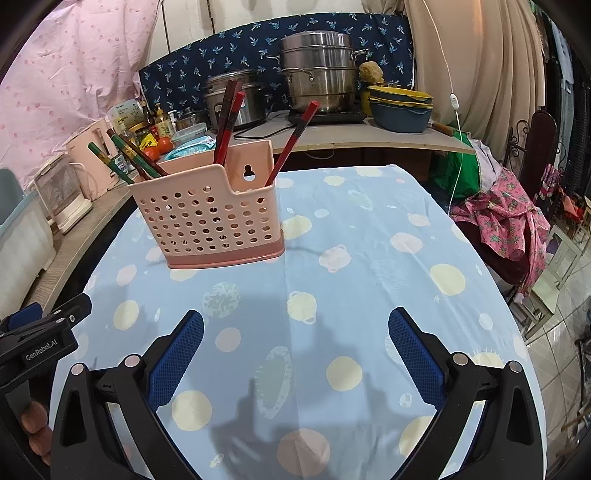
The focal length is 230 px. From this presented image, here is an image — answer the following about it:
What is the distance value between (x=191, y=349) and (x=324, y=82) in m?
0.820

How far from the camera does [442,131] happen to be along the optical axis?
65.9cm

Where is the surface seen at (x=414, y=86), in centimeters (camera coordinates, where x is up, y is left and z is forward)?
(75.5, -54.9, 76.4)

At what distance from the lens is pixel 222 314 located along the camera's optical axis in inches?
9.80

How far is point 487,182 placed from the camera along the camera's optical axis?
642mm

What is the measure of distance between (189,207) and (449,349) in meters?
0.331

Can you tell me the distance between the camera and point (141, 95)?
2.831 feet

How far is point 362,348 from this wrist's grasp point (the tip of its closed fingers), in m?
0.117

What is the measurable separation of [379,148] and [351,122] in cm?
16.2

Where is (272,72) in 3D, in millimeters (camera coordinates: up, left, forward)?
(858, 122, 872)

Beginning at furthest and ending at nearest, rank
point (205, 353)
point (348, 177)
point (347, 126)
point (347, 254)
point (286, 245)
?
point (347, 126), point (348, 177), point (286, 245), point (347, 254), point (205, 353)

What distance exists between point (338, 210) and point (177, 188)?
253mm

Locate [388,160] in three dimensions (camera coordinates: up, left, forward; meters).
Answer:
(0.301, -0.314, 0.705)

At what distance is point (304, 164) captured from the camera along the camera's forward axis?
0.701m

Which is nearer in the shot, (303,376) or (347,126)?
(303,376)

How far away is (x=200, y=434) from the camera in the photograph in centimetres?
14.8

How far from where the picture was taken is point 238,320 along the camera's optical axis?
0.243 metres

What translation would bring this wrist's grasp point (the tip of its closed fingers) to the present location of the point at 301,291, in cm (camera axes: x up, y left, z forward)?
(-1.4, -0.4, 13.4)

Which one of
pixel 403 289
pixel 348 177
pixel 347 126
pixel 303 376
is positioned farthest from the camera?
pixel 347 126

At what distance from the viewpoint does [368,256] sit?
0.293 meters

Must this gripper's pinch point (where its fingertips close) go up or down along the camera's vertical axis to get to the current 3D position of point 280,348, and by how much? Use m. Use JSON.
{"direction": "down", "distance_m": 0.065}

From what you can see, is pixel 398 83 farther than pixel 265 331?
Yes

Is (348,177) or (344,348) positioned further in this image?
(348,177)

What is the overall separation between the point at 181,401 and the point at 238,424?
66mm

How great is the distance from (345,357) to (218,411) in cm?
13.5

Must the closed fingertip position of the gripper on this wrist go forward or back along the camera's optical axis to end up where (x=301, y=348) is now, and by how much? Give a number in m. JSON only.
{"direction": "forward", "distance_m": 0.084}

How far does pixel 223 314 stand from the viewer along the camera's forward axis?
0.250 m
